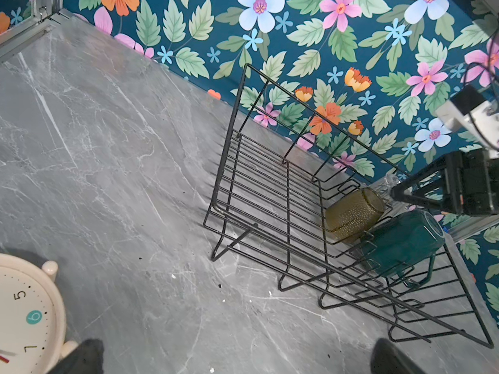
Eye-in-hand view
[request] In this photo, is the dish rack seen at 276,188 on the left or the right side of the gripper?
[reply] right
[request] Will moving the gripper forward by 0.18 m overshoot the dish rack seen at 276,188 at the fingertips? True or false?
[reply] false
